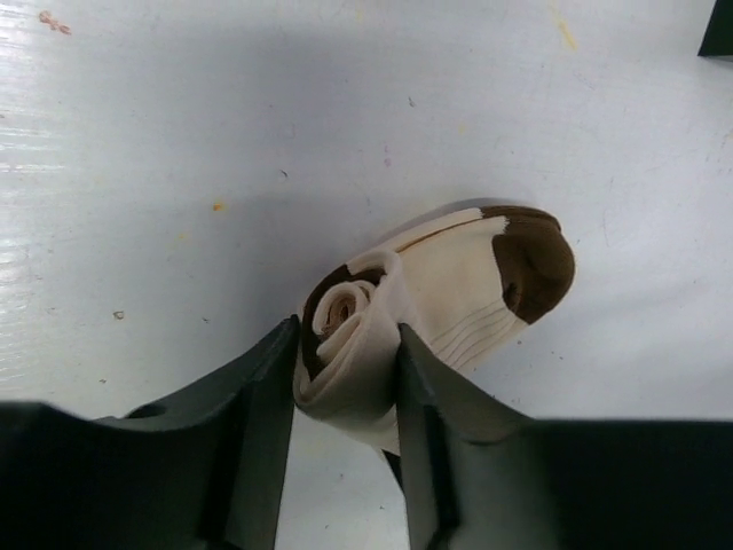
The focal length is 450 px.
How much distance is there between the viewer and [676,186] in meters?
0.234

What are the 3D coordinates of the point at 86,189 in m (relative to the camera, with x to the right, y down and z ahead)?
(-0.073, -0.023, 0.117)

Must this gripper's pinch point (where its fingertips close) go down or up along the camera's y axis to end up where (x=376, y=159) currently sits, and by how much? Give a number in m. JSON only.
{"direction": "up", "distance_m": 0.057}

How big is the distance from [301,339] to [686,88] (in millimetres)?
213

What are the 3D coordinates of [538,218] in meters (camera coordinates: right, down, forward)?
(0.068, -0.023, 0.175)

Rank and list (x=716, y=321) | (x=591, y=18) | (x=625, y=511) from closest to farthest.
(x=625, y=511)
(x=591, y=18)
(x=716, y=321)

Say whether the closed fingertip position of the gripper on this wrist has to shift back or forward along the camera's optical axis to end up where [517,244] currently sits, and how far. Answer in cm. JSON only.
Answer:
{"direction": "forward", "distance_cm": 2.9}

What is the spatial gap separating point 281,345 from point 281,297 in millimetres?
40

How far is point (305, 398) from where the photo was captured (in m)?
0.128

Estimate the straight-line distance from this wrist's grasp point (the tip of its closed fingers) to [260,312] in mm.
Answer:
31

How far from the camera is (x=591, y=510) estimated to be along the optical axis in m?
0.030

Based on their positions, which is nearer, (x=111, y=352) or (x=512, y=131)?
(x=111, y=352)

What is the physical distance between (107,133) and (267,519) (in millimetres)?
103

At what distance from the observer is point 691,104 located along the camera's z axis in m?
0.214

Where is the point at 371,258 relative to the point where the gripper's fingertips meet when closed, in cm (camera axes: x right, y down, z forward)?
(0.8, -2.4, 0.7)

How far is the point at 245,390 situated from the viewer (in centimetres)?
8.8

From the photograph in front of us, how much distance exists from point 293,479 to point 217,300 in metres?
0.092

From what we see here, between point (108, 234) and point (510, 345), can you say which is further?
point (510, 345)

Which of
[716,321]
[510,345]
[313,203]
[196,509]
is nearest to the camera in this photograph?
[196,509]

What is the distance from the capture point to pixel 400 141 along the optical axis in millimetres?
153

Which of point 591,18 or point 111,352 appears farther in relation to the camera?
point 591,18

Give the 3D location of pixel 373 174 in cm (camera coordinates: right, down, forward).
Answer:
(0.3, -3.5, 15.3)

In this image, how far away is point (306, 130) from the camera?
0.137 m

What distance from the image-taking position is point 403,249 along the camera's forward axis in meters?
0.167

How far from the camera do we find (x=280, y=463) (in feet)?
0.366

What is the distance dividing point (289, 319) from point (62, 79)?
3.42 inches

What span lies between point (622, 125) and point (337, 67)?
139 mm
